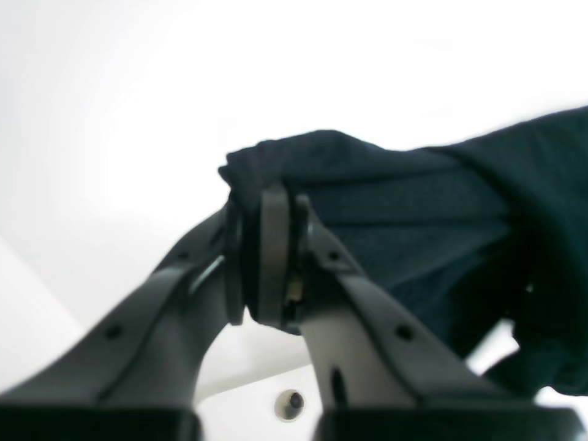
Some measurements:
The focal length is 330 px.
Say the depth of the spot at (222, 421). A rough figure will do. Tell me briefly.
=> Somewhere near 662 mm.
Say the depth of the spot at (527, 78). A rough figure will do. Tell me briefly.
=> Somewhere near 544 mm.
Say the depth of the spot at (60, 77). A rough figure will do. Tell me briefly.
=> Somewhere near 450 mm.
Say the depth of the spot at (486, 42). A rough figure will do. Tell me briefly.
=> Somewhere near 511 mm.
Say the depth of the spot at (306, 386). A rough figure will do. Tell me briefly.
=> Somewhere near 667 mm.
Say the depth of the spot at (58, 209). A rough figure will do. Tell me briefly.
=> Somewhere near 550 mm.
